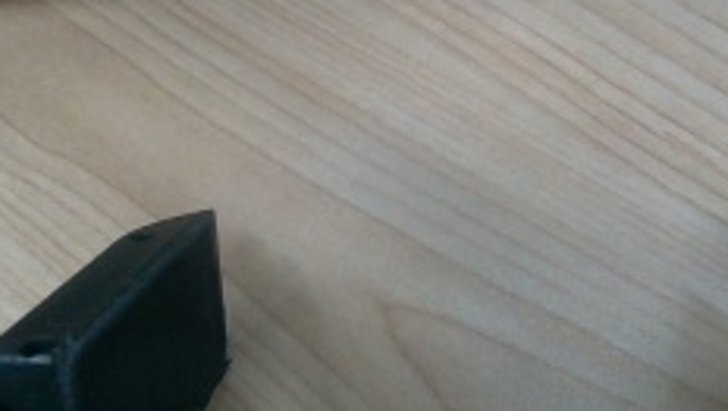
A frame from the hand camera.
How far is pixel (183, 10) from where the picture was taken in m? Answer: 0.137 m.
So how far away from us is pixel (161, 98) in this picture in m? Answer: 0.127 m.
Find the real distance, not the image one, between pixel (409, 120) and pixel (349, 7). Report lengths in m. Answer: 0.030 m.
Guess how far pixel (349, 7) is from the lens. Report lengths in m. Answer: 0.135 m.
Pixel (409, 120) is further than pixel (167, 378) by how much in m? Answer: 0.046 m.
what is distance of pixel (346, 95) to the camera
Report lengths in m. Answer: 0.125 m.
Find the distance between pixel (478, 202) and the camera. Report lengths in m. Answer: 0.112 m.
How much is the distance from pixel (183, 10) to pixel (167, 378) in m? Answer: 0.085 m.
